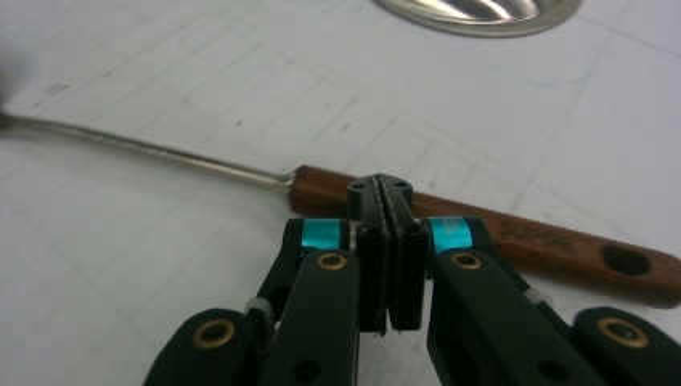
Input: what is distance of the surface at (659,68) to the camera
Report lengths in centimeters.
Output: 17.5
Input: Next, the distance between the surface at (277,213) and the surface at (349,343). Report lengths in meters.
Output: 0.083
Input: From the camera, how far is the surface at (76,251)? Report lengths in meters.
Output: 0.115
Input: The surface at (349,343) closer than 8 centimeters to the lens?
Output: yes
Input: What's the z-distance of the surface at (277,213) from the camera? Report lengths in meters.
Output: 0.125
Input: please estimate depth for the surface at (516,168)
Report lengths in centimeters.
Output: 13.9
